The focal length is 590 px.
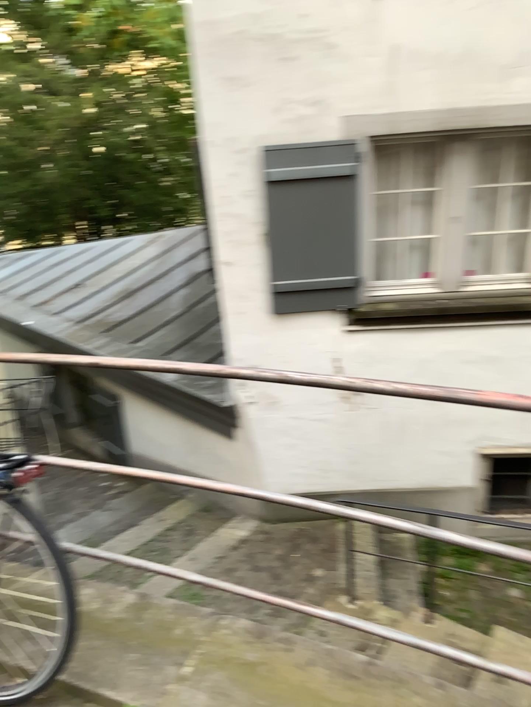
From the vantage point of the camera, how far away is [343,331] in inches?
179

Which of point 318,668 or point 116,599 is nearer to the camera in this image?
point 318,668

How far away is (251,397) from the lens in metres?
4.82

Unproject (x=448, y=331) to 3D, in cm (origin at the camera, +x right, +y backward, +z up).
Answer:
(140, -451, 15)

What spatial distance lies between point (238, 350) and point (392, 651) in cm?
320

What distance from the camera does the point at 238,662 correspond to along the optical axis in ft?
5.55

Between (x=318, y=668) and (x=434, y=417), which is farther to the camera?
(x=434, y=417)

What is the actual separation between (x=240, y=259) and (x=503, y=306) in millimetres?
2031

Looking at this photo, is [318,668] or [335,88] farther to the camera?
[335,88]

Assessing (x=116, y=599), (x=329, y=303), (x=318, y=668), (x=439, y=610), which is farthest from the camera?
(x=329, y=303)

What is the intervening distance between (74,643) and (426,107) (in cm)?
367

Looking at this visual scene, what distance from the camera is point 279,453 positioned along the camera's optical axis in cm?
493

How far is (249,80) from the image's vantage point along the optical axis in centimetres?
386

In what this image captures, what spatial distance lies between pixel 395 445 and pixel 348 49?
9.70 ft

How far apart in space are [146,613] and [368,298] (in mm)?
3084

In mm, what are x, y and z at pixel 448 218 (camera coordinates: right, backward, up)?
(1353, -4371, 995)

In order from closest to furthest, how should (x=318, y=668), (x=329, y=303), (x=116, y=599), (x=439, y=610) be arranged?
(x=318, y=668) → (x=116, y=599) → (x=439, y=610) → (x=329, y=303)

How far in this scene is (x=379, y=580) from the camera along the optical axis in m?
4.45

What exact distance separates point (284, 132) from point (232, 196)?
556 millimetres

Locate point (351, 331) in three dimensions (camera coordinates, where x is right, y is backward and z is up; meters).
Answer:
(0.66, -4.54, 0.16)

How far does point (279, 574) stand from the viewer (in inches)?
175

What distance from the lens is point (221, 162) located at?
4.05m

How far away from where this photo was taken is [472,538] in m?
1.16
